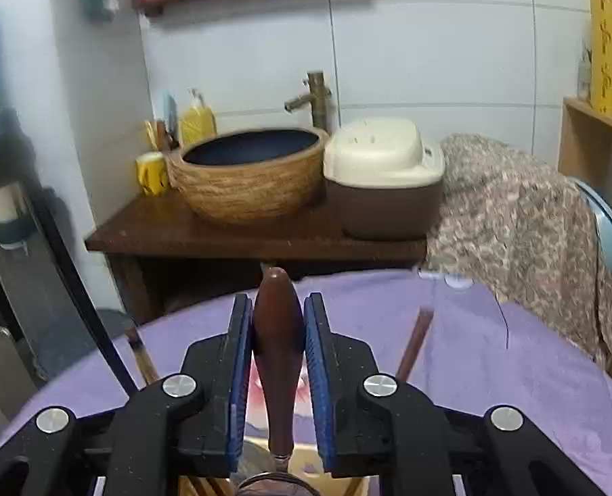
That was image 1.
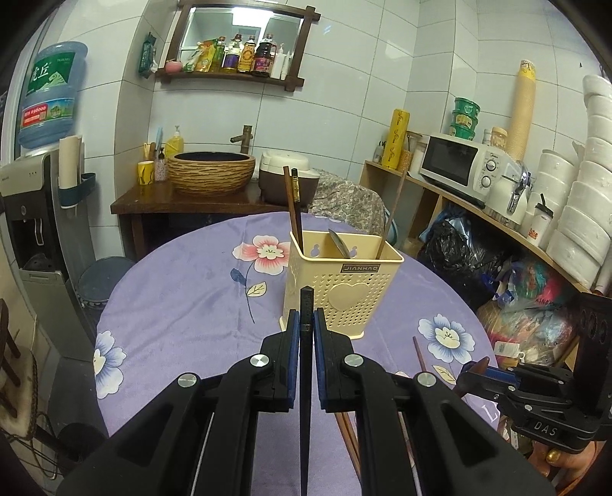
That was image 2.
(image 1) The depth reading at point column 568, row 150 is 106.7 cm.
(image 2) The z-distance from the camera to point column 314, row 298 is 28.4 cm.
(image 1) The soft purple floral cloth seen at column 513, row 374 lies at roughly 45.2 cm from the camera.
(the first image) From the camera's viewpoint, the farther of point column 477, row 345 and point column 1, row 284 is point column 1, row 284.
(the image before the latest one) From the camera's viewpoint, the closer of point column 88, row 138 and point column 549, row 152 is point column 88, row 138.
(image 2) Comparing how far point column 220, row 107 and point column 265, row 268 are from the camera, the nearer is point column 265, row 268.
